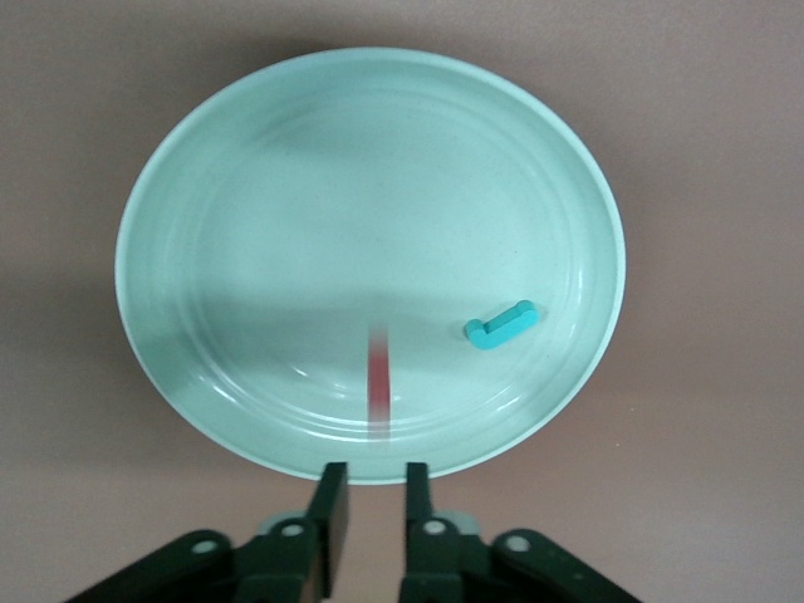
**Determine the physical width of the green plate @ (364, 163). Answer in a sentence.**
The breadth of the green plate @ (364, 163) is about 19.0 cm.

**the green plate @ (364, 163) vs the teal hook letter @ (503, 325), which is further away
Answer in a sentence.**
Of the green plate @ (364, 163) and the teal hook letter @ (503, 325), the more remote from the camera is the teal hook letter.

